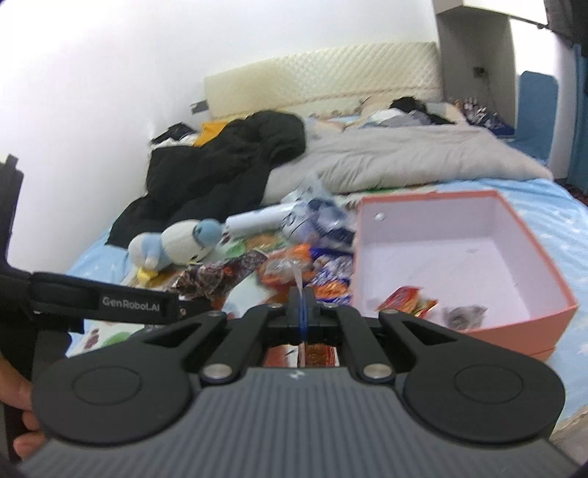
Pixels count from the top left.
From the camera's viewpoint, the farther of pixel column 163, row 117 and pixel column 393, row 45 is pixel column 163, row 117.
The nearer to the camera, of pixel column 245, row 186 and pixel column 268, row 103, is pixel column 245, row 186.
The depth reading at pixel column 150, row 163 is 88 centimetres.
